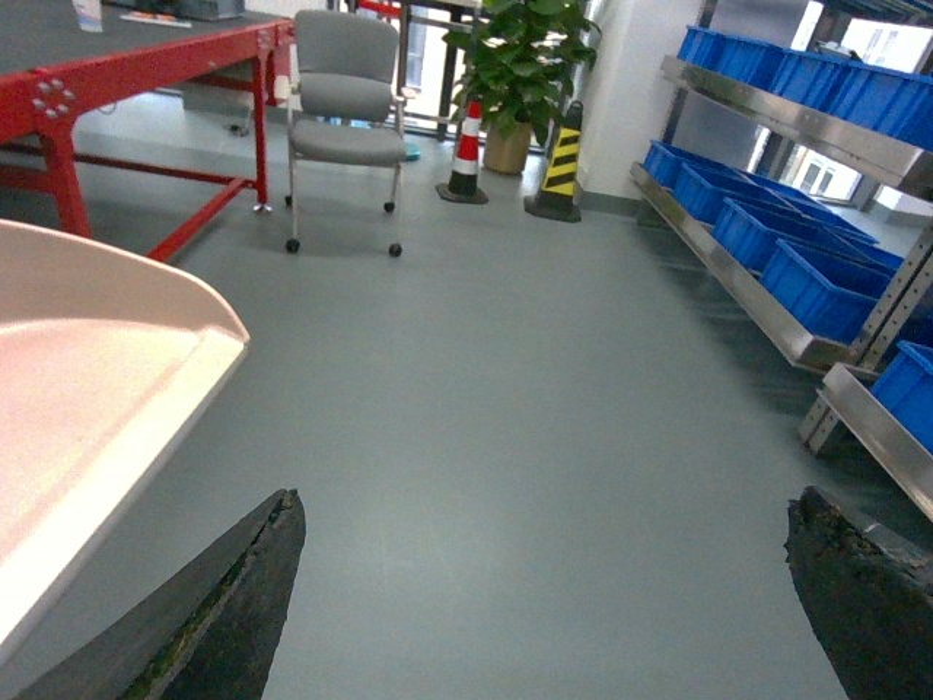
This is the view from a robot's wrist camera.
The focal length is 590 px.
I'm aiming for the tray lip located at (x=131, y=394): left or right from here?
left
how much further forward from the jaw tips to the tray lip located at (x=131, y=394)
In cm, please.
approx. 13.9 cm
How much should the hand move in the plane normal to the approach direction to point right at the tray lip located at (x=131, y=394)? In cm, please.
left 16.5 cm / down 7.2 cm
